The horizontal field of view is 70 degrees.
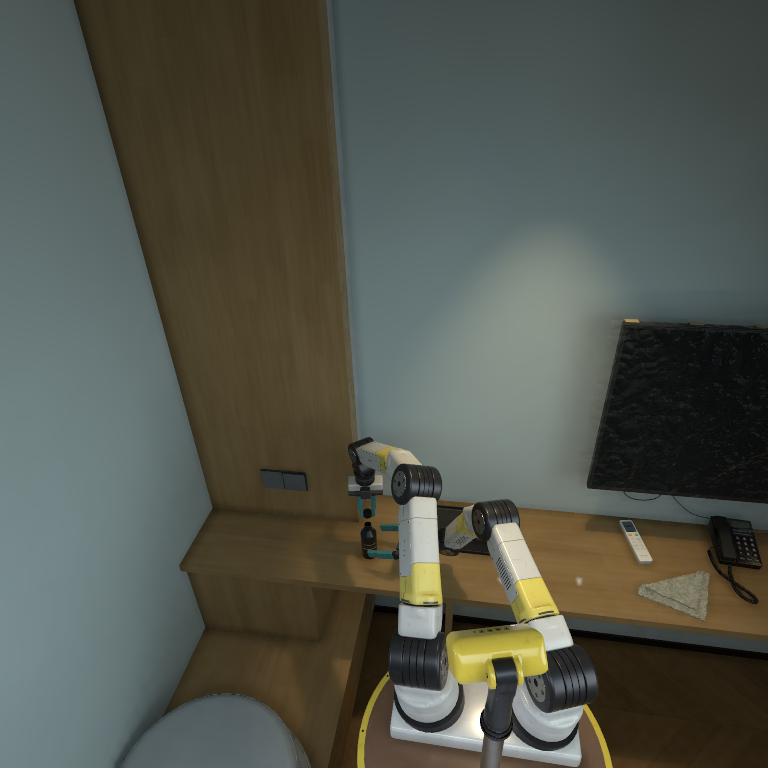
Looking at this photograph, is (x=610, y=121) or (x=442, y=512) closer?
(x=610, y=121)

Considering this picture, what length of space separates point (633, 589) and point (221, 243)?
5.509 ft

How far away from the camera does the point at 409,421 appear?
6.496ft

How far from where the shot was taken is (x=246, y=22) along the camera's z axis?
1253 mm

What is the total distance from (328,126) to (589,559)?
159.8cm

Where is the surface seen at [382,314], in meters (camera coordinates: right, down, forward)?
(-0.005, -0.224, 1.769)

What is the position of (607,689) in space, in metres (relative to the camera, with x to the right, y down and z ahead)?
(0.920, 1.257, 2.259)

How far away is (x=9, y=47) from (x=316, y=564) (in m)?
1.63

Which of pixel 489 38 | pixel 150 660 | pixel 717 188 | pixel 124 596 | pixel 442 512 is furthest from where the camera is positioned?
pixel 442 512

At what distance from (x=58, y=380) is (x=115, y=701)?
0.99m

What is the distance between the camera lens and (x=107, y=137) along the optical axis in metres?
1.43

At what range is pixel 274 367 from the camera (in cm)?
175.5

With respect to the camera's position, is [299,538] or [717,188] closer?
[717,188]

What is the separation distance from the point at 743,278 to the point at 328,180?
1.17 m

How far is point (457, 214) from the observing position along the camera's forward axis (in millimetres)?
1562

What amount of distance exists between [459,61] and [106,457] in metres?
1.39

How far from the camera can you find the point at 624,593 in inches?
70.02

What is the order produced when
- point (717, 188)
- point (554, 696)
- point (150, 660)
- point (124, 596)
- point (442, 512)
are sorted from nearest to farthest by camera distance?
point (554, 696), point (717, 188), point (124, 596), point (150, 660), point (442, 512)

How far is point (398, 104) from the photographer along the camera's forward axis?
1.44 meters

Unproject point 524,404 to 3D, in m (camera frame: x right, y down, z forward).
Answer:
(0.477, 0.070, 1.864)

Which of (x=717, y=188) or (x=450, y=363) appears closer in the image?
(x=717, y=188)

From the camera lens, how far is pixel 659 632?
2.37m

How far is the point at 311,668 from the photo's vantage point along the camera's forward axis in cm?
200.9
